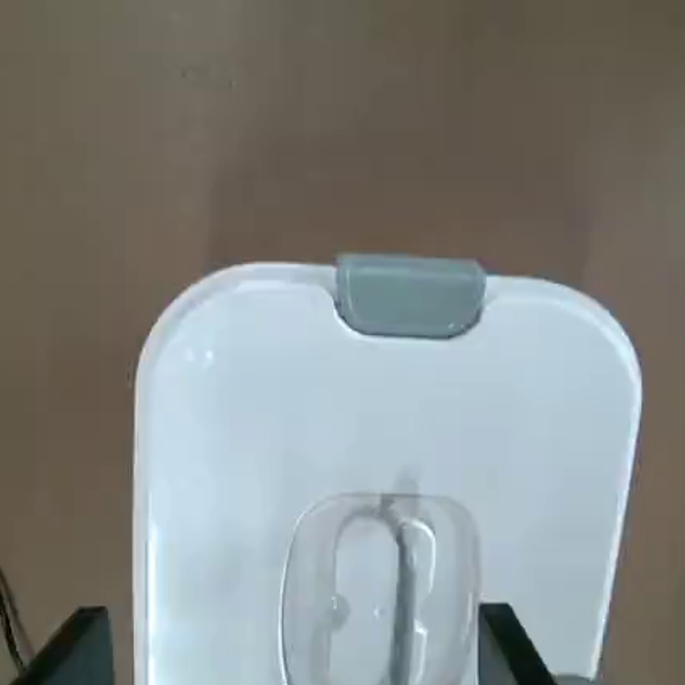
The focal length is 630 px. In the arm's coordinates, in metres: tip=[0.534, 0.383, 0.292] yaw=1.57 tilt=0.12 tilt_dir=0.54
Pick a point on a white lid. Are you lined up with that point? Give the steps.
White lid: at (273, 411)
Going straight down, the gripper lands at: (297, 452)
Offset right in the image ≈ -0.010 m
Offset up in the image ≈ 0.019 m
Image right, in the arm's axes = (cos(yaw), sin(yaw)) = (cos(1.57), sin(1.57)) = (0.001, 1.000)
Image up, in the arm's axes = (-sin(yaw), cos(yaw)) = (-1.000, 0.001)
Move = offset right × image right + offset up × image up = -0.010 × (0.001, 1.000) + 0.019 × (-1.000, 0.001) = (-0.019, -0.010) m
Goal = tip + move = (0.534, 0.383) + (-0.019, -0.010) = (0.515, 0.373) m
Distance to move = √((-0.019)² + (-0.010)²) = 0.021 m
Lined up (within 0.02 m)? 0.021 ≥ 0.02, so no
